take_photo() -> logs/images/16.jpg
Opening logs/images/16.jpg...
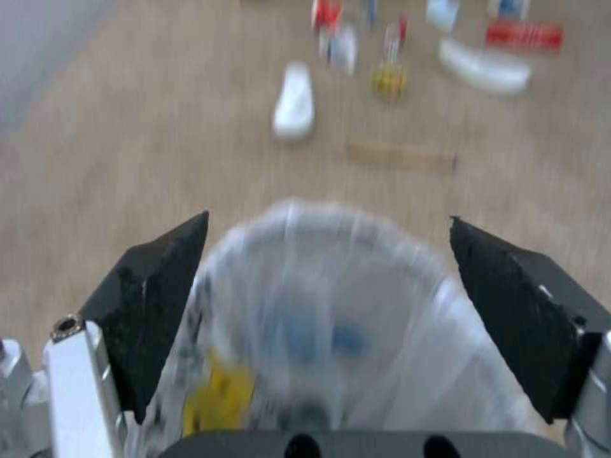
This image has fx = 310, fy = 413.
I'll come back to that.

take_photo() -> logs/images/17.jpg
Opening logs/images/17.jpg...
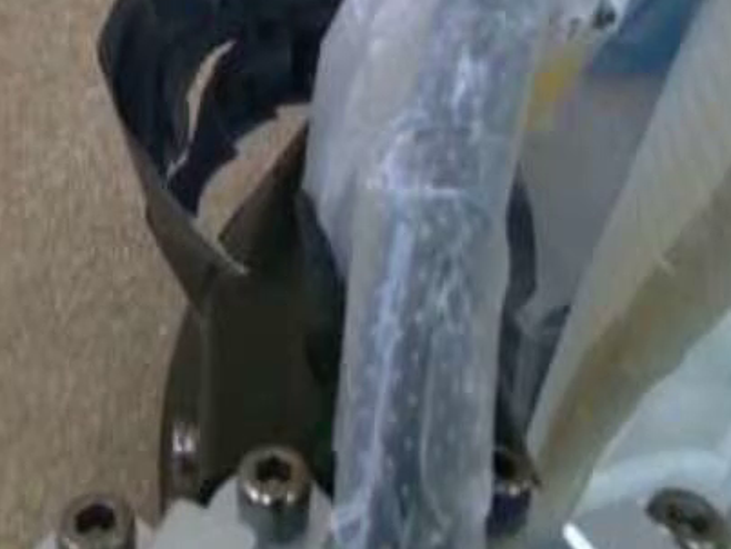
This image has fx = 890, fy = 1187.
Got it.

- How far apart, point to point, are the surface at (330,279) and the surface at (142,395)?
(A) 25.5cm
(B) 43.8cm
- A
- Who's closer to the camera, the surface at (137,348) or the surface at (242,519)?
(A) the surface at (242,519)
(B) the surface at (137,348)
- A
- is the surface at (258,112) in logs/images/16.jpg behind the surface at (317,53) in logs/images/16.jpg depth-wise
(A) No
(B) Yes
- A
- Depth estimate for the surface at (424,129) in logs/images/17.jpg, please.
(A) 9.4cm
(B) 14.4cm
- A
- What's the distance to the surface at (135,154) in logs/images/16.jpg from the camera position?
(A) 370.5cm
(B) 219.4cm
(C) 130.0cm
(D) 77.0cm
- D
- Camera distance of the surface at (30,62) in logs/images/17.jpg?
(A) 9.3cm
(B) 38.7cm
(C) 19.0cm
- B
